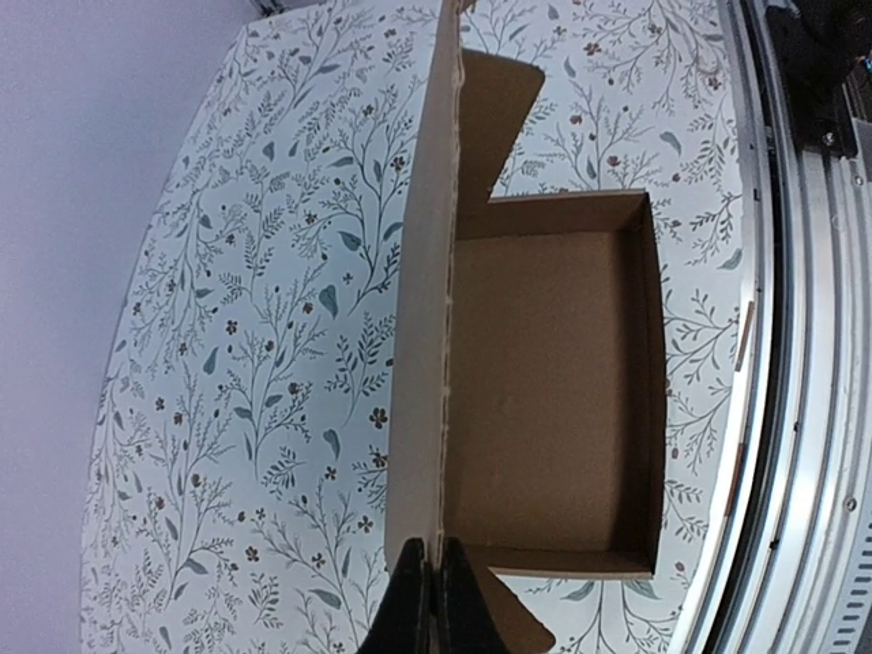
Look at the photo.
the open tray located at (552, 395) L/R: right
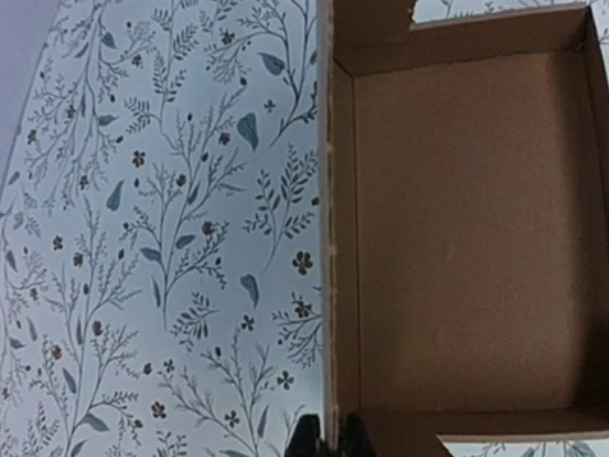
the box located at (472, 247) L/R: right
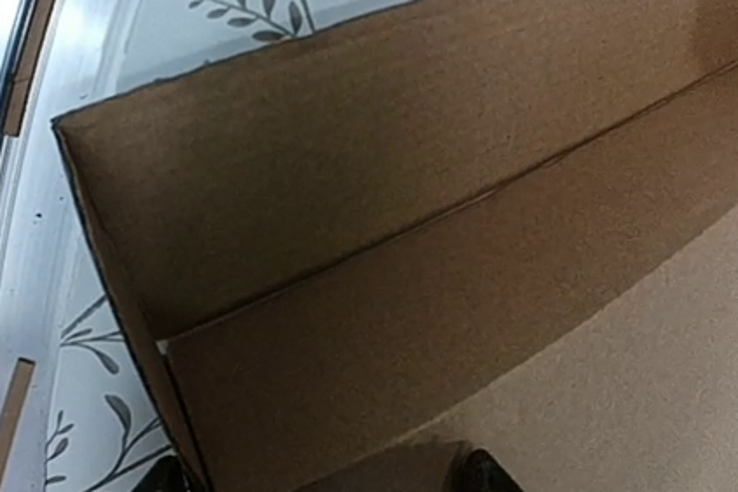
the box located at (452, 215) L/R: right
